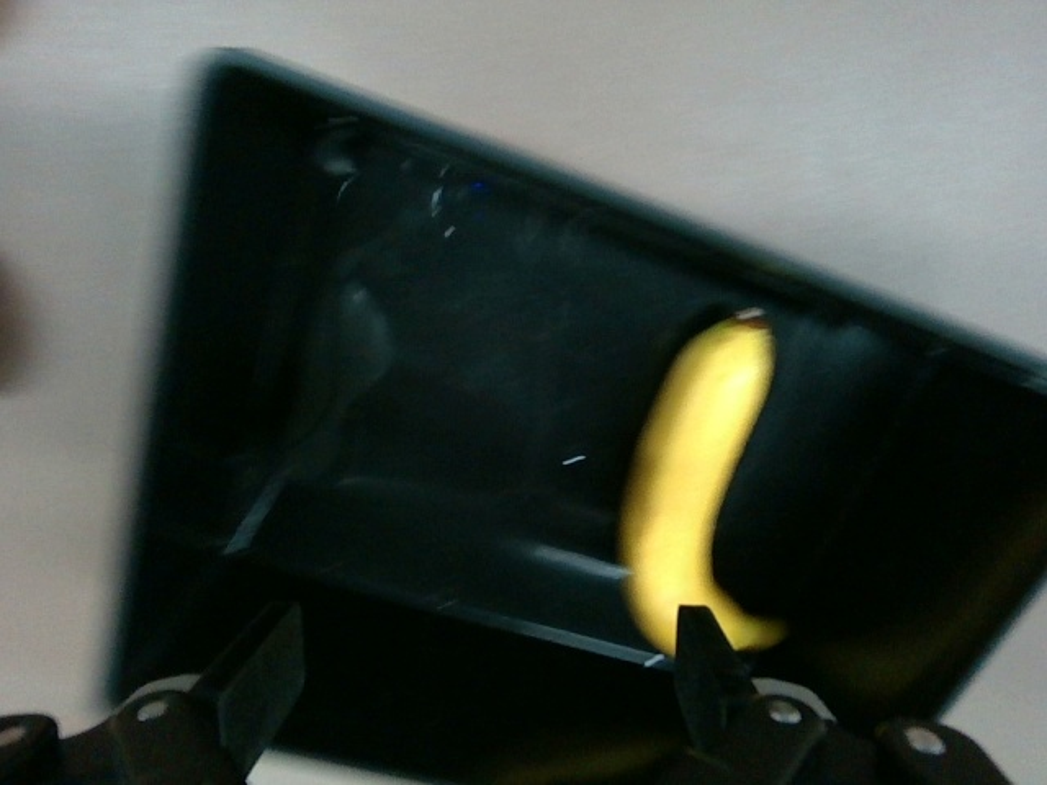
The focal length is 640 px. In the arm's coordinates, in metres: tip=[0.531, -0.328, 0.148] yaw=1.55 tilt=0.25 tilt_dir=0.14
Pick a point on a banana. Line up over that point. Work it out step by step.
Banana: at (710, 399)
Where the gripper would land: (493, 423)
Offset right in the image: about 0.094 m
Offset up in the image: about 0.022 m
Image right, in the arm's axes = (cos(yaw), sin(yaw)) = (cos(1.55), sin(1.55)) = (0.021, 1.000)
Image up, in the arm's axes = (-sin(yaw), cos(yaw)) = (-1.000, 0.021)
Move = offset right * image right + offset up * image up = 0.094 * (0.021, 1.000) + 0.022 * (-1.000, 0.021) = (-0.020, 0.094) m
Target = tip + move = (0.531, -0.328) + (-0.020, 0.094) = (0.511, -0.234) m
Distance to move = sqrt((-0.020)^2 + 0.094^2) = 0.096 m
Lined up already (within 0.02 m)? 0.096 >= 0.02, so no
